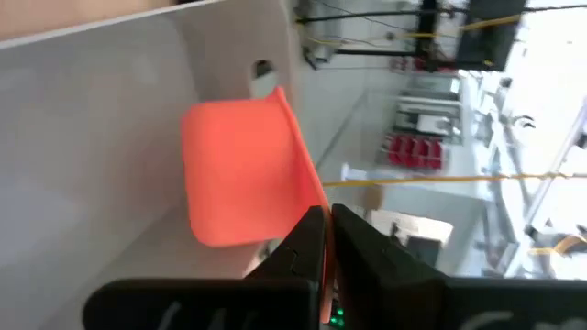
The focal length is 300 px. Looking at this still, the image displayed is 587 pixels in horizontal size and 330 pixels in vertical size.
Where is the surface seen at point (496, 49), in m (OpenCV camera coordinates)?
(1.351, -0.785, 1.970)

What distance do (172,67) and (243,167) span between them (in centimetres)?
10.3

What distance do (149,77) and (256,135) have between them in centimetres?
9.0

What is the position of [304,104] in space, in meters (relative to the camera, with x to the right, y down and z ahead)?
(0.075, -0.534, 2.563)

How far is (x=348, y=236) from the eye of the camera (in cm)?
7.8

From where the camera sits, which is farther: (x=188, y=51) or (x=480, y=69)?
(x=480, y=69)

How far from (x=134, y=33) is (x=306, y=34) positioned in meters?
2.346

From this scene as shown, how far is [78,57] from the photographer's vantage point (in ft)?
0.465

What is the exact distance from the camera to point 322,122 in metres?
3.061

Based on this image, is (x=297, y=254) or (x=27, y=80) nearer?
(x=297, y=254)

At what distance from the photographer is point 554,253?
12.411 ft

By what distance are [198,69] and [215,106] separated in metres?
0.075

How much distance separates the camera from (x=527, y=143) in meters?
3.943

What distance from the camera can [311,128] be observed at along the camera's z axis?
2.824 m

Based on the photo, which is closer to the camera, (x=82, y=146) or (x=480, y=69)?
(x=82, y=146)

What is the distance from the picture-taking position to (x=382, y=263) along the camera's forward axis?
0.064 meters

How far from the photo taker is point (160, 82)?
187 mm

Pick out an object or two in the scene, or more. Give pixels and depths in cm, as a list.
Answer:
- orange measuring cup [239, 174]: 13.6 cm
